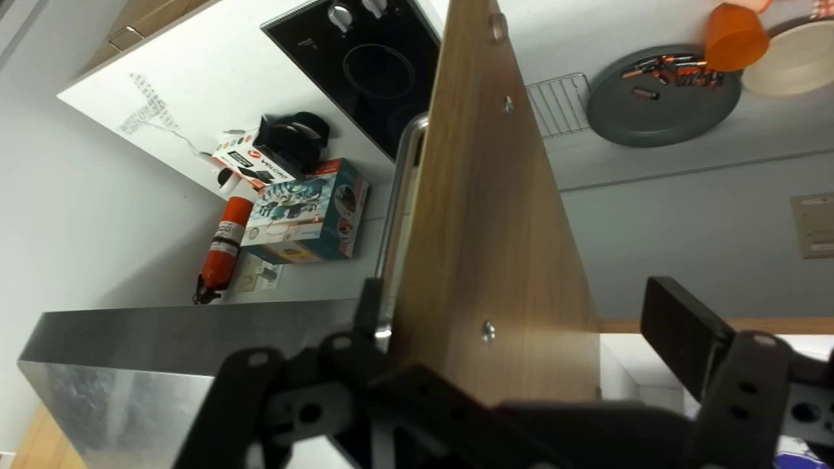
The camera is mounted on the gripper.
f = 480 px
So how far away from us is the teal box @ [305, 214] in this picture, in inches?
49.4 inches

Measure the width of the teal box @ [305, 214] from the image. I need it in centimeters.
22.8 centimeters

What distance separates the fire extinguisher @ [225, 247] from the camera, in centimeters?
145.5 centimeters

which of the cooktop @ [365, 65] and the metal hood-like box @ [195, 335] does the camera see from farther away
the cooktop

